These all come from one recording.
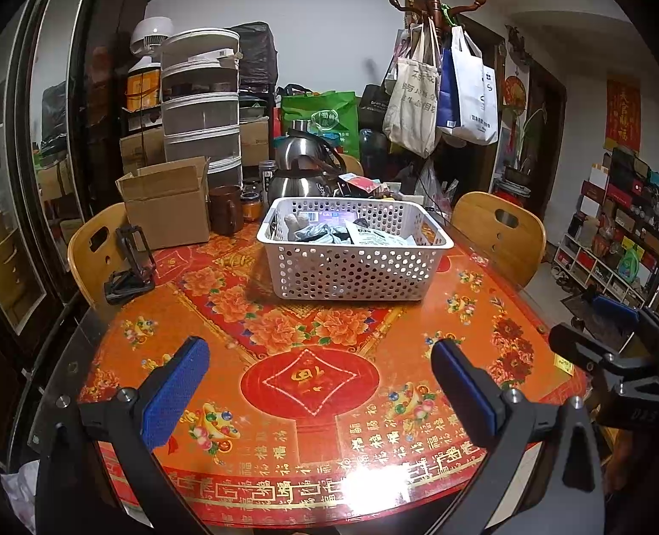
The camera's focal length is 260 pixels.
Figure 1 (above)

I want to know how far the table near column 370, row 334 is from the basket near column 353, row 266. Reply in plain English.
In the real scene, the table near column 370, row 334 and the basket near column 353, row 266 are separated by 108 mm, point to point.
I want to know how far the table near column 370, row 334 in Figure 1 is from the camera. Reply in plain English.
By my estimate, the table near column 370, row 334 in Figure 1 is 390 mm from the camera.
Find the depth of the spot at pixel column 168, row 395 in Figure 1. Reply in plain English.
The estimated depth of the spot at pixel column 168, row 395 in Figure 1 from the camera is 71 mm.
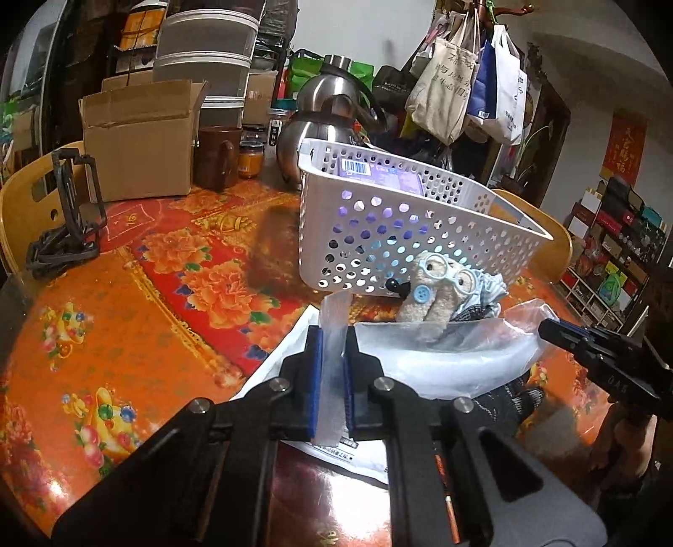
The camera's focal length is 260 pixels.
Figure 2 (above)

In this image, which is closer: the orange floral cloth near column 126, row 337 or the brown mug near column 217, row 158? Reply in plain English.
Between the orange floral cloth near column 126, row 337 and the brown mug near column 217, row 158, the one that comes first in depth is the orange floral cloth.
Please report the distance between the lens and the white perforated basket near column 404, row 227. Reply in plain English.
The depth of the white perforated basket near column 404, row 227 is 201 mm.
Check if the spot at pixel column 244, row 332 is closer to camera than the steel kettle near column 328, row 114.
Yes.
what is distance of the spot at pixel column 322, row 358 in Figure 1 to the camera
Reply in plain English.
The picture puts the spot at pixel column 322, row 358 in Figure 1 at a depth of 347 mm.
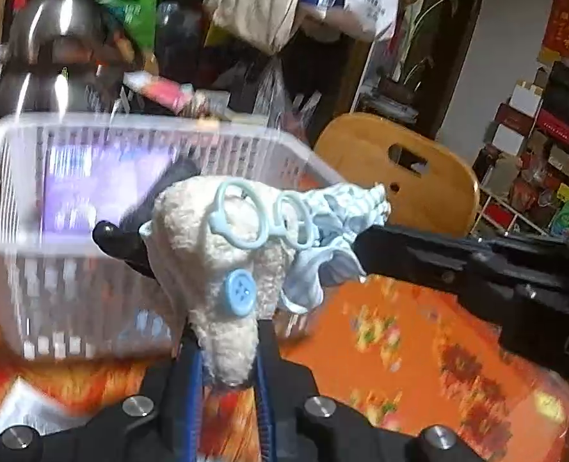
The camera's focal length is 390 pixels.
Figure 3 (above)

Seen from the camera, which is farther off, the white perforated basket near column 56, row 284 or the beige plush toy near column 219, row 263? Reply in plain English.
Measured from the camera, the farther of the white perforated basket near column 56, row 284 and the beige plush toy near column 219, row 263 is the white perforated basket.
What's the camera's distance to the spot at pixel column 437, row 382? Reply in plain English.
The spot at pixel column 437, row 382 sits 354 mm from the camera.
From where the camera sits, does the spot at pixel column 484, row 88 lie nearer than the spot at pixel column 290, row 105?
No.
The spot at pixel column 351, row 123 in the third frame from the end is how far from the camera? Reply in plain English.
The spot at pixel column 351, row 123 in the third frame from the end has a depth from the camera of 1166 mm.
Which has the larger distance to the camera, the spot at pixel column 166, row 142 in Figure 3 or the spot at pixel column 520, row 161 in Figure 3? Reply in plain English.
Of the spot at pixel column 166, row 142 in Figure 3 and the spot at pixel column 520, row 161 in Figure 3, the one farther from the camera is the spot at pixel column 520, row 161 in Figure 3.
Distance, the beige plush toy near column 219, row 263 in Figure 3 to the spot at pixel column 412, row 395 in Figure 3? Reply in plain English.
Taking depth into account, the beige plush toy near column 219, row 263 in Figure 3 and the spot at pixel column 412, row 395 in Figure 3 are 299 mm apart.
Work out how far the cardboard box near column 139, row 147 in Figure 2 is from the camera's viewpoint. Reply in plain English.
The cardboard box near column 139, row 147 in Figure 2 appears at a camera distance of 295 mm.
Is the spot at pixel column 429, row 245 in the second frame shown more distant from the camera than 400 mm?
No.
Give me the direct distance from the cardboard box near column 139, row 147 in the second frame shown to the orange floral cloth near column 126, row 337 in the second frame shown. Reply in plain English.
A string stretched from the cardboard box near column 139, row 147 in the second frame shown to the orange floral cloth near column 126, row 337 in the second frame shown would measure 311 mm.
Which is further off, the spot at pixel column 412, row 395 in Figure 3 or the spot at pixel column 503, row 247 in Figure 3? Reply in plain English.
Out of the spot at pixel column 412, row 395 in Figure 3 and the spot at pixel column 503, row 247 in Figure 3, the one further from the camera is the spot at pixel column 412, row 395 in Figure 3.
